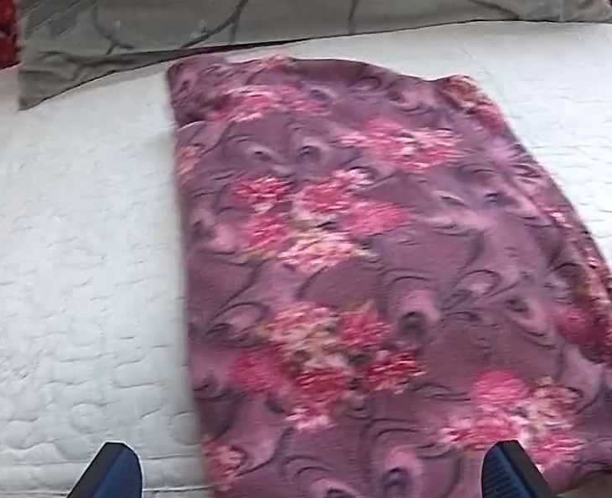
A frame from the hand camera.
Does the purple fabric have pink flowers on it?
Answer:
Yes, it does.
how far is the spot at 376,464 from the spot at 343,362 in real life
Answer in a sentence.
Answer:
The spot at 376,464 lies at a distance from the spot at 343,362 of about 0.046 meters.
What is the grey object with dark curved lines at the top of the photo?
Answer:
A grey pillow
Compute the depth of the spot at 376,464 in camera coordinates. Answer in a sentence.
Answer:
By my estimate, the spot at 376,464 is 0.196 meters from the camera.
Now find how far the spot at 349,52 is from the purple floral garment located at 387,297. Answer in a sentence.
Answer:
The purple floral garment located at 387,297 and the spot at 349,52 are 0.301 meters apart.
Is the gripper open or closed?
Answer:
The gripper is open.
the depth at the purple floral garment located at 387,297? Answer in a sentence.
Answer:
Along the camera's viewing axis, the purple floral garment located at 387,297 is 0.228 meters out.
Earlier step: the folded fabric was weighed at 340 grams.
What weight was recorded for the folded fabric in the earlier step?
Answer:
340 grams
